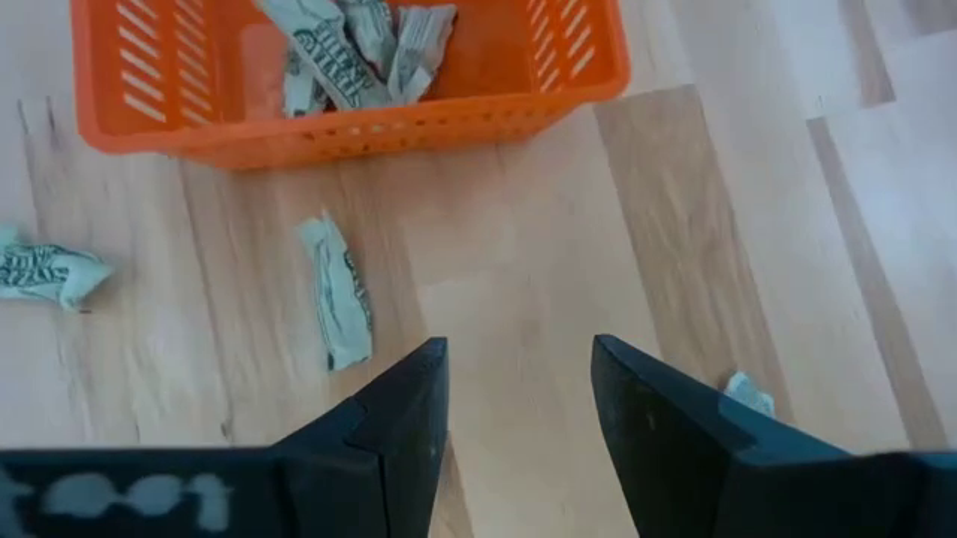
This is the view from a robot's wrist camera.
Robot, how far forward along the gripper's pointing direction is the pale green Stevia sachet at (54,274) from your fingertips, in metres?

roughly 0.06 m

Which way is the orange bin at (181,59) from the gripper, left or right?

left

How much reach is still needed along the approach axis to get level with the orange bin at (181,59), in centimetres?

roughly 9 cm

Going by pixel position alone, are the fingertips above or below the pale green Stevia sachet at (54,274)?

below

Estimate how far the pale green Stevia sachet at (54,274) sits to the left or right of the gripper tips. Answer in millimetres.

left by 159 mm

